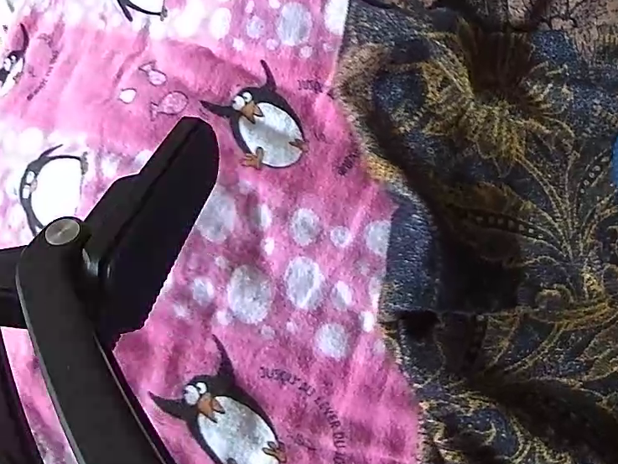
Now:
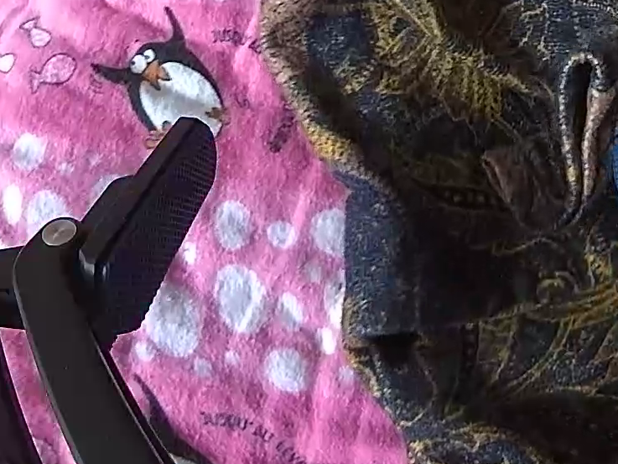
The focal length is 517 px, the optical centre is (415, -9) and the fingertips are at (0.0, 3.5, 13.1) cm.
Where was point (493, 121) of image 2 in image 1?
[517, 161]
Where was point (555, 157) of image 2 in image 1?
[567, 190]
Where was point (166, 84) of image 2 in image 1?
[260, 119]
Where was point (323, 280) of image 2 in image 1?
[369, 273]
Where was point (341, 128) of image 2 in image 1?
[393, 158]
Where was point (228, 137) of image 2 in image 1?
[306, 161]
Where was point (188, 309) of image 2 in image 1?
[262, 287]
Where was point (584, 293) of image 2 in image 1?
[578, 303]
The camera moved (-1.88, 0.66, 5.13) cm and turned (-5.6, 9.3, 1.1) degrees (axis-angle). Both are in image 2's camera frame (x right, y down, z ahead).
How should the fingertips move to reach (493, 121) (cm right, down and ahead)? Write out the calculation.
Same point in image 1: (517, 161)
Lens distortion: too large to triangulate
Depth by eye ≈ 18.4 cm
Right of the camera ≈ 2.9 cm
Down from the camera ≈ 4.8 cm
From the fingertips = (right, down, depth) - fingertips = (2.9, 4.8, 18.4) - (0.0, 3.5, 13.1) = (2.9, 1.3, 5.3) cm
Is that point where the fingertips would close? no
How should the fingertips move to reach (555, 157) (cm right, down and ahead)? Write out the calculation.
Same point in image 1: (567, 190)
Lens distortion: too large to triangulate
Depth by eye ≈ 18.0 cm
Right of the camera ≈ 5.2 cm
Down from the camera ≈ 6.1 cm
From the fingertips = (right, down, depth) - fingertips = (5.2, 6.1, 18.0) - (0.0, 3.5, 13.1) = (5.2, 2.6, 4.9) cm
Is that point where the fingertips would close? no
